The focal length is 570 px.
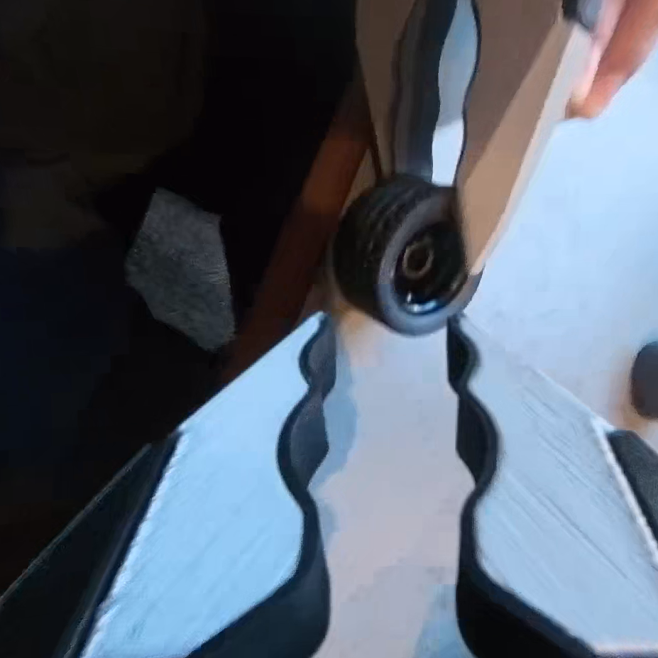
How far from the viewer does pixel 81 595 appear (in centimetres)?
7.0

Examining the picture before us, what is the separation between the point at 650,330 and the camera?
0.29 meters

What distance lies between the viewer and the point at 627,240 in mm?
272

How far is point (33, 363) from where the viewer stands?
219 millimetres

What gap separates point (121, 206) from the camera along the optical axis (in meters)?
0.30

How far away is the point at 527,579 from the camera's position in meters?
0.07

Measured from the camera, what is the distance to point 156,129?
30.4cm

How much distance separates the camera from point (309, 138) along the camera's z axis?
33.7 centimetres
